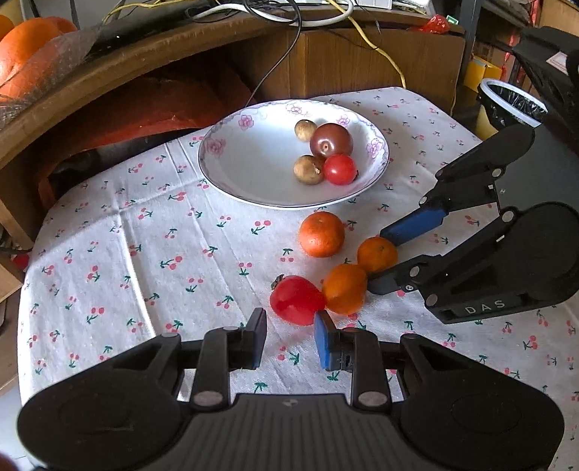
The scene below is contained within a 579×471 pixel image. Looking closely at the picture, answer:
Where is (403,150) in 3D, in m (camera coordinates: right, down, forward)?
(0.131, -0.099, 0.295)

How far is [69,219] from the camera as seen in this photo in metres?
0.239

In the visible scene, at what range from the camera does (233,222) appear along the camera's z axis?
23.5 cm

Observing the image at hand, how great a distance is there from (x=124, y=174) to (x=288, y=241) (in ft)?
0.695

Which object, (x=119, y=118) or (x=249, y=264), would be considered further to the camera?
(x=119, y=118)

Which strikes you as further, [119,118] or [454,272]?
[119,118]

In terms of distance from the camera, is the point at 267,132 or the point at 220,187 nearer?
the point at 220,187

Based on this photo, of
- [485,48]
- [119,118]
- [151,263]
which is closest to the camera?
[151,263]

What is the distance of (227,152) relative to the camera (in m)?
0.277

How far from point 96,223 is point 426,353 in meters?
0.290

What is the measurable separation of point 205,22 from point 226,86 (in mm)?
189

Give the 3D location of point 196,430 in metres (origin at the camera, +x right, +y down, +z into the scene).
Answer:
(-0.020, 0.040, 0.046)

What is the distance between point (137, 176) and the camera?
0.912 ft

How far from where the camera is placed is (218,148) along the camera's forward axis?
270 mm

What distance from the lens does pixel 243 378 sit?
0.152m

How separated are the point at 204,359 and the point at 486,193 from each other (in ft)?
0.571

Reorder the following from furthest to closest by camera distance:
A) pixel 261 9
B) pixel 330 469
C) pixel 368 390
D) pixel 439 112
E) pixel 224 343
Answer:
pixel 439 112, pixel 261 9, pixel 224 343, pixel 368 390, pixel 330 469

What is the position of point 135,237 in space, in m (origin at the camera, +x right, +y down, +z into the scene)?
(-0.138, 0.001, 0.225)

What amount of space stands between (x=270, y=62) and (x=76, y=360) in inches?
17.52

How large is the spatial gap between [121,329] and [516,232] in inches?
9.70

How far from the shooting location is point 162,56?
7.93 inches

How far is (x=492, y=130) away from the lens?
47.9cm

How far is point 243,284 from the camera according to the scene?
0.196 m
